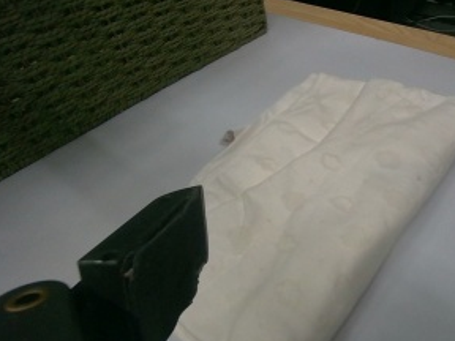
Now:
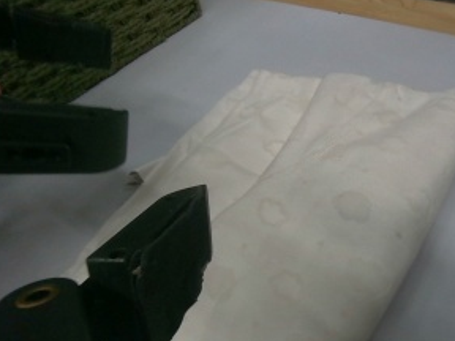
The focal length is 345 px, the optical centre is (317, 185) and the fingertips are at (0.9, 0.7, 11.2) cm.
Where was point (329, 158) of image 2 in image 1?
[371, 131]
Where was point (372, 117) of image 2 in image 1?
[402, 109]
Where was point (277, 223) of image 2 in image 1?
[335, 168]
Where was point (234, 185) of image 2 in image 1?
[301, 146]
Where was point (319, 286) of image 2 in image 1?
[364, 203]
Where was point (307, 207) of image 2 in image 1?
[356, 159]
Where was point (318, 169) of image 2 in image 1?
[363, 137]
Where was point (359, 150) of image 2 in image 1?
[393, 127]
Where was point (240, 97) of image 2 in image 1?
[303, 90]
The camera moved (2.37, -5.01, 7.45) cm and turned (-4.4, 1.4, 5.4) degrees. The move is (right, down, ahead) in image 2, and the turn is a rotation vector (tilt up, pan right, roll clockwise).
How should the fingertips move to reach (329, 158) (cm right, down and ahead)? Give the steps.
Match in image 1: (371, 131)
Lens distortion: small
Without the rotation = (371, 131) rotated by (4.4, -1.4, -5.4) degrees = (357, 99)
Disparity in y = 99 - 158 = -59 px
Pixels from centre = 99 - 185 = -86 px
Depth = (focal length * move down - pixels from centre * move ahead) / disparity = (345 * (-5.01) - (-86) * 7.45) / (-59) = (-1728.45 - (-640.7)) / (-59) = -1087.75 / (-59) = 18.4 cm
Right of the camera = (x - centre x) * depth / focal length = (329 - 317) * 18.4 / 345 = 0.6 cm
Down from the camera = (y - centre y) * depth / focal length = (158 - 185) * 18.4 / 345 = -1.4 cm
From the fingertips = (right, down, depth) - fingertips = (0.6, -1.4, 18.4) - (0.9, 0.7, 11.2) = (-0.3, -2.1, 7.2) cm
Between the fingers? no
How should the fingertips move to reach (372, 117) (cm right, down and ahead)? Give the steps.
Match in image 1: (402, 109)
Lens distortion: small
Without the rotation = (402, 109) rotated by (4.4, -1.4, -5.4) degrees = (386, 74)
Disparity in y = 74 - 117 = -43 px
Pixels from centre = 74 - 185 = -111 px
Depth = (focal length * move down - pixels from centre * move ahead) / disparity = (345 * (-5.01) - (-111) * 7.45) / (-43) = (-1728.45 - (-826.95)) / (-43) = -901.5 / (-43) = 21.0 cm
Right of the camera = (x - centre x) * depth / focal length = (372 - 317) * 21.0 / 345 = 3.3 cm
Down from the camera = (y - centre y) * depth / focal length = (117 - 185) * 21.0 / 345 = -4.1 cm
From the fingertips = (right, down, depth) - fingertips = (3.3, -4.1, 21.0) - (0.9, 0.7, 11.2) = (2.4, -4.8, 9.8) cm
Between the fingers? no
